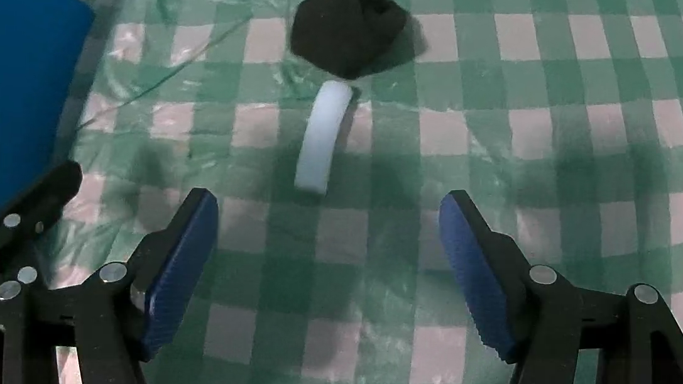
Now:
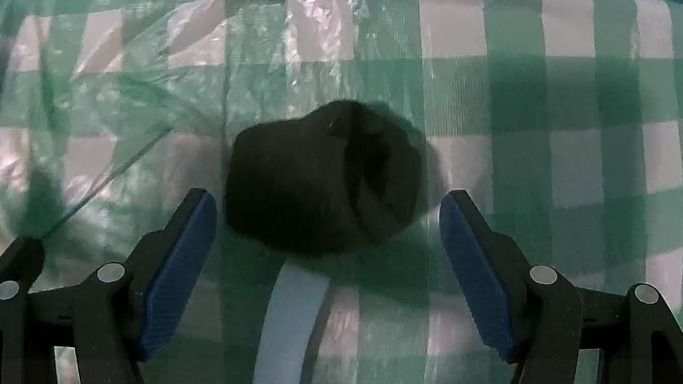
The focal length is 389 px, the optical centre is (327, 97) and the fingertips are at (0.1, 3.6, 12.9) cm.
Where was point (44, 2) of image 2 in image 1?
out of view
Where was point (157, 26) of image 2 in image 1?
out of view
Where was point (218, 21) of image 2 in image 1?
out of view
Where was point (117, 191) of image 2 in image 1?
[212, 54]
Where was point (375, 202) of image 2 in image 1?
[378, 20]
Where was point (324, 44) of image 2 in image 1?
out of view
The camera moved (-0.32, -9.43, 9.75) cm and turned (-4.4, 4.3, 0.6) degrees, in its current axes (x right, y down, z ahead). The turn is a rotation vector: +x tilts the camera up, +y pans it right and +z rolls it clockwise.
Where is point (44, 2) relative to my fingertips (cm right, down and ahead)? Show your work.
Same point in image 1: out of view, so can't triangulate
Depth by eye: about 18.4 cm
Right of the camera: about -17.1 cm
Down from the camera: about -5.7 cm
From the fingertips = (right, down, depth) - fingertips = (-17.1, -5.7, 18.4) - (0.1, 3.6, 12.9) = (-17.2, -9.3, 5.5) cm
Is that point where the fingertips would close? no
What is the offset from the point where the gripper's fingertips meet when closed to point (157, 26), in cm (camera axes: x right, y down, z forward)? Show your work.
Same point in image 1: out of view, so can't triangulate
Depth by eye: about 17.5 cm
Right of the camera: about -8.3 cm
Down from the camera: about -3.5 cm
From the fingertips = (right, down, depth) - fingertips = (-8.3, -3.5, 17.5) - (0.1, 3.6, 12.9) = (-8.4, -7.1, 4.6) cm
Is that point where the fingertips would close? no
